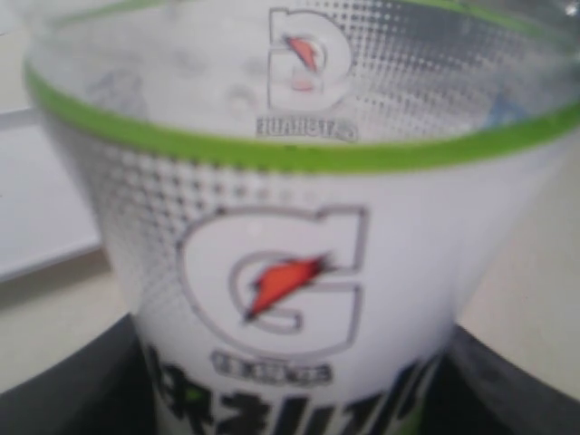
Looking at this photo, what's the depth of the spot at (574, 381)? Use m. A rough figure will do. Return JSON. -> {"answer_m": 0.18}
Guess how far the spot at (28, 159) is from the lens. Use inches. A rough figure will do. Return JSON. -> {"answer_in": 12}
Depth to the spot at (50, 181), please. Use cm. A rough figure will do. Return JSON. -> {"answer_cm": 28}
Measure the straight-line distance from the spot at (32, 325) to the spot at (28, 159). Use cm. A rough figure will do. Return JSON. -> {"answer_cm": 15}
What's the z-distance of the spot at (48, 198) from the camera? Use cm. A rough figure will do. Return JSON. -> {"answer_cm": 26}
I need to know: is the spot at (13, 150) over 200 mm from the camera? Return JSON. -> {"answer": true}
